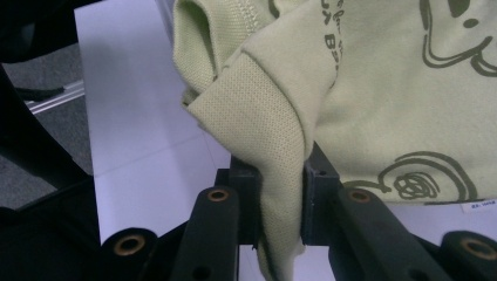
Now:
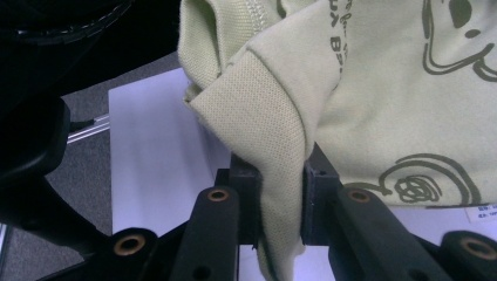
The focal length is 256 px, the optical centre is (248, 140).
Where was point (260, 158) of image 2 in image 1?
moved
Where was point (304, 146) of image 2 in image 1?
moved
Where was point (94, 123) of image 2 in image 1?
[64, 91]
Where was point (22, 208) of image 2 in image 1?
out of view
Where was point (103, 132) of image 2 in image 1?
[76, 100]
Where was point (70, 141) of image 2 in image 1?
[39, 110]
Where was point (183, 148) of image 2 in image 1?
[152, 52]
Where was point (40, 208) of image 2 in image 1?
[14, 122]
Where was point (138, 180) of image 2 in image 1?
[111, 81]
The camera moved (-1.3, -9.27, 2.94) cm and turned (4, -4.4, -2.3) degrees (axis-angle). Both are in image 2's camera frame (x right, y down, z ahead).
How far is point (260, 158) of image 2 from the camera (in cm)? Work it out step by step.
Same point in image 1: it moved, so can't triangulate
Depth by eye ≈ 8.0 cm
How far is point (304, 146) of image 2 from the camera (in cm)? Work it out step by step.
Same point in image 1: it moved, so can't triangulate
Depth by eye ≈ 8.2 cm
